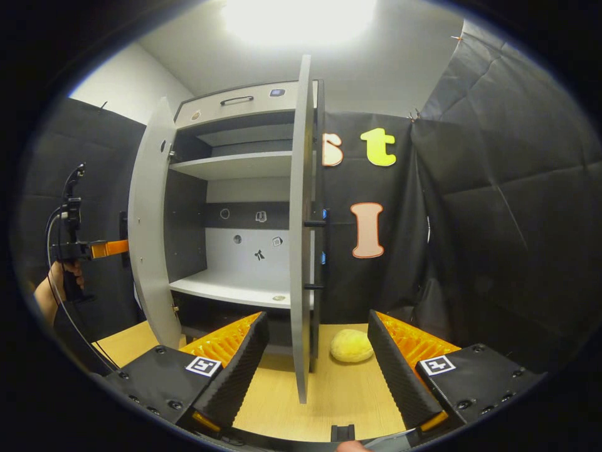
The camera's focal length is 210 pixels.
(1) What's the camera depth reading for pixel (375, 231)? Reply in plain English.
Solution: Looks like 19.7 centimeters.
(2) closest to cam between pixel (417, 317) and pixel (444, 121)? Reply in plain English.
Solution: The closer one is pixel (444, 121).
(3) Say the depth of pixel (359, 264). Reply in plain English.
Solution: Roughly 20.1 centimeters.
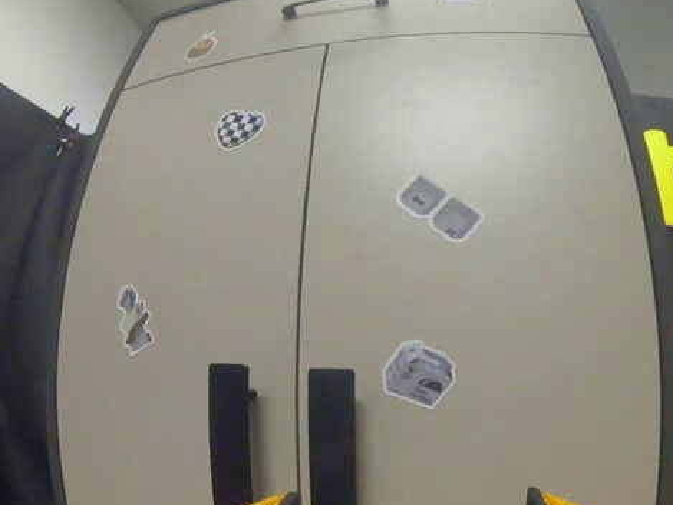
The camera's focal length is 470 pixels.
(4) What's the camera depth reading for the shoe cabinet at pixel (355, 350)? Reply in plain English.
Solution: Looks like 30.1 centimeters.
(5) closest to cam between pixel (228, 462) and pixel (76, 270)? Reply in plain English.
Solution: The closer one is pixel (228, 462).
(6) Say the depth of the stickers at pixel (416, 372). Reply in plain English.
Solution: Roughly 28.4 centimeters.
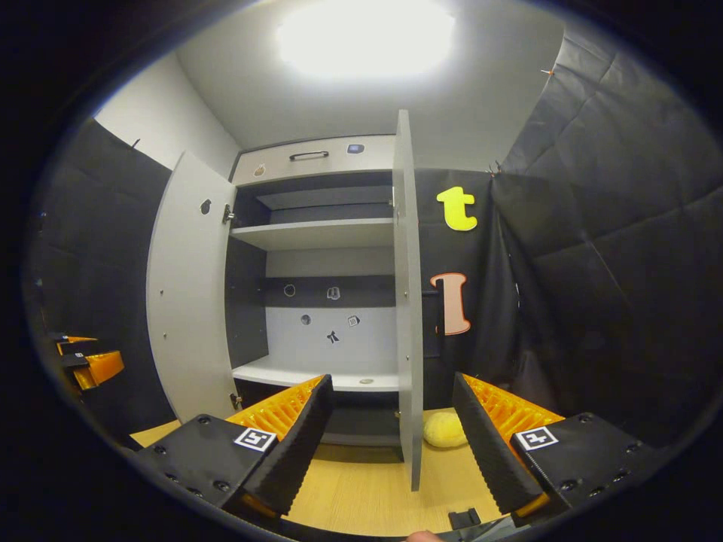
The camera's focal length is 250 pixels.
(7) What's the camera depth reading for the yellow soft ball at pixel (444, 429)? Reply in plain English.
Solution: Looks like 11.2 centimeters.
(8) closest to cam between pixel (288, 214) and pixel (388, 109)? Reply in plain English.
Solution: The closer one is pixel (288, 214).
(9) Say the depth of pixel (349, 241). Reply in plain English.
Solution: Roughly 13.8 centimeters.
